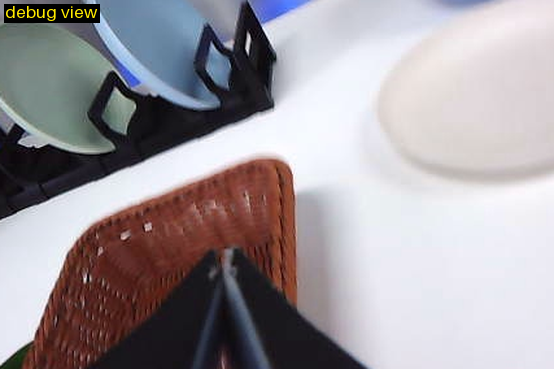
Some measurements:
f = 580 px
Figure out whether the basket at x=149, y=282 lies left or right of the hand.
Left, no doubt.
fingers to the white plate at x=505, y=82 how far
Something like 40.7 cm.
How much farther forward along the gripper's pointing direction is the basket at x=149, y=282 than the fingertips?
29.7 cm more.
